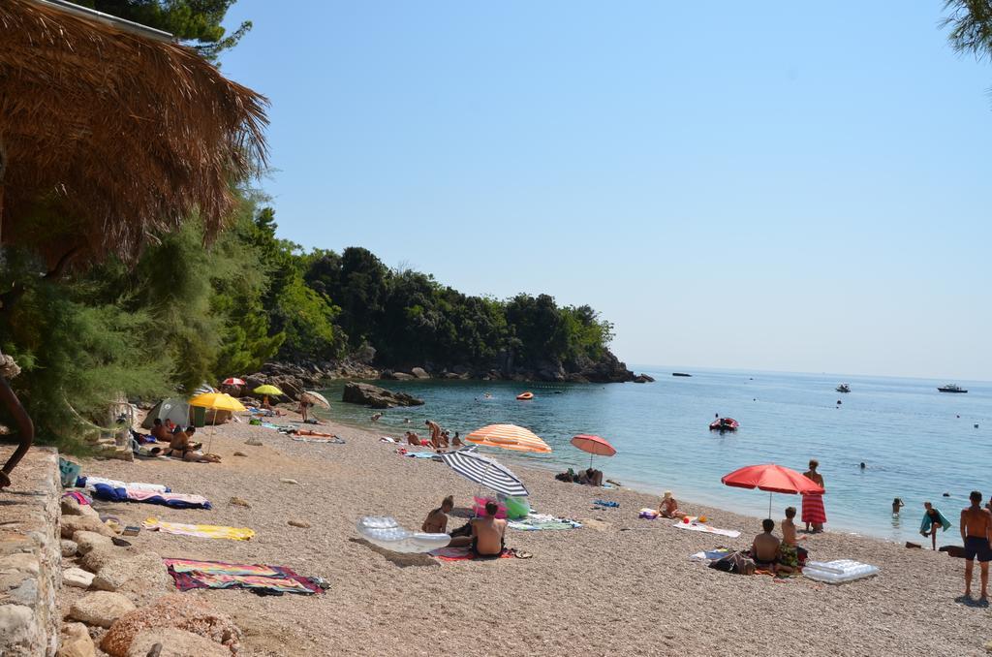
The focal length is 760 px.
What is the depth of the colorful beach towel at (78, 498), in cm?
952.3
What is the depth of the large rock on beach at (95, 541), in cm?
694.9
